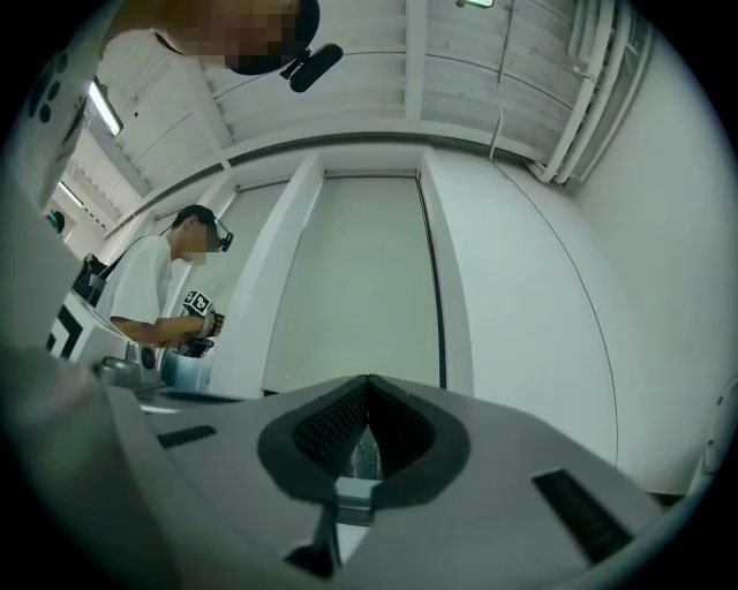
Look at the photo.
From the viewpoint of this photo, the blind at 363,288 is 30 inches away.
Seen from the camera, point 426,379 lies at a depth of 24 inches.
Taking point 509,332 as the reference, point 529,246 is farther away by 6 inches.
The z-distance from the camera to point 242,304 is 21 inches.
